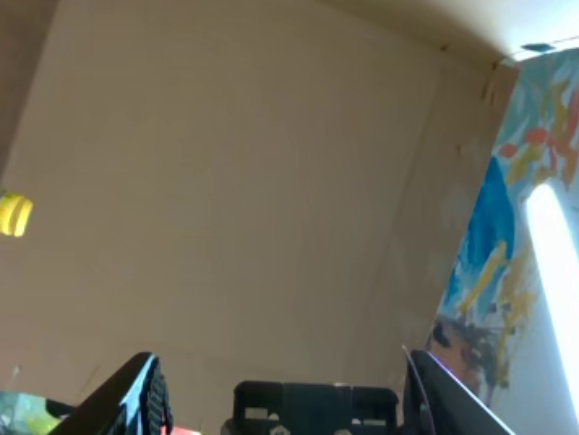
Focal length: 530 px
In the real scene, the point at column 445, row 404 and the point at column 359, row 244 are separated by eighty-eight centimetres, point to point.
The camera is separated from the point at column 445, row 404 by seven centimetres.
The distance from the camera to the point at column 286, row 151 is eighty-nine centimetres.
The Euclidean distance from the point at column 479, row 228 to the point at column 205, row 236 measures two hundred sixteen centimetres.
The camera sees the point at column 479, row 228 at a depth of two hundred seventy-four centimetres.
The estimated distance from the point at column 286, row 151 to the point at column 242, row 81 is fourteen centimetres.
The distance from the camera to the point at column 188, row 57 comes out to eighty-three centimetres.
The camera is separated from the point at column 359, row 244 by ninety-five centimetres.
